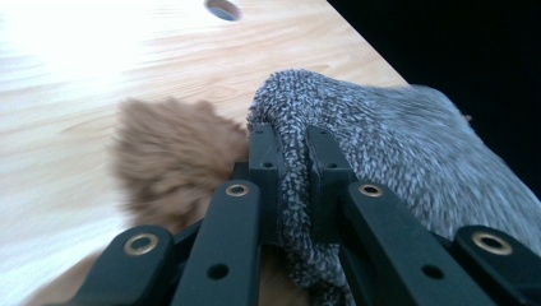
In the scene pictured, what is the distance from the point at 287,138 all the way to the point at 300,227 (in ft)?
0.109

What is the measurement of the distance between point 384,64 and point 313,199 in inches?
18.31

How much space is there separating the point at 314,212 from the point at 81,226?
0.529ft

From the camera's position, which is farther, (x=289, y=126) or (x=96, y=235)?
(x=96, y=235)

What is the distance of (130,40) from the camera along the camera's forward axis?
0.904 feet

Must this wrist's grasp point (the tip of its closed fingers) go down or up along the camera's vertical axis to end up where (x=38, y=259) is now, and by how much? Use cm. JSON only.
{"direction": "down", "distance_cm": 5.3}

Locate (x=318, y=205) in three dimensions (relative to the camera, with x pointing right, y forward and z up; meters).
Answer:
(0.015, 0.086, -0.016)

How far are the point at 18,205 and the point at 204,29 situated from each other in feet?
0.837

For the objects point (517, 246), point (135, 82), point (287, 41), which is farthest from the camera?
point (287, 41)

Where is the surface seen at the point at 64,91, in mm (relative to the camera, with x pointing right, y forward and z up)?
(-164, 218, 49)

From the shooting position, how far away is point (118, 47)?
0.865ft

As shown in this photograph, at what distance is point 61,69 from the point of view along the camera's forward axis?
0.747 feet

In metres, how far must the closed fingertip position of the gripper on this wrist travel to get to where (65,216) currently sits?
0.155

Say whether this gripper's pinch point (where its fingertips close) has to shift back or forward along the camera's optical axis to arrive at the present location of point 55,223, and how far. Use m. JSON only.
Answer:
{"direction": "forward", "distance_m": 0.056}

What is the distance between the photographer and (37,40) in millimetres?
234

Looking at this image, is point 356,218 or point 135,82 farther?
point 135,82

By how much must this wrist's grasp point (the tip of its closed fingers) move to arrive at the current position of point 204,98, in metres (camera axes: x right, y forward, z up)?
(-0.075, 0.160, 0.061)

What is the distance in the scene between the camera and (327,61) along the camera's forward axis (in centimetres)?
40.7

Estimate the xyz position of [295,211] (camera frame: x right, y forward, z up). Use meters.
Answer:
(0.008, 0.093, -0.019)

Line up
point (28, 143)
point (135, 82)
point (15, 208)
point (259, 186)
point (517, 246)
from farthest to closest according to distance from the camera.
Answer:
point (135, 82) > point (28, 143) > point (15, 208) > point (259, 186) > point (517, 246)

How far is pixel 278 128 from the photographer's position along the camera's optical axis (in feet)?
0.368

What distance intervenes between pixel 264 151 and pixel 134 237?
48 millimetres

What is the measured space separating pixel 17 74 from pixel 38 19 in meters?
0.069

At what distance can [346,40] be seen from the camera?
0.473 meters

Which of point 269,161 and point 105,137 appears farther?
point 105,137

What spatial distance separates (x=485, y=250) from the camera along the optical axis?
57 mm

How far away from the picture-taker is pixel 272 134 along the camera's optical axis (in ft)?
0.351
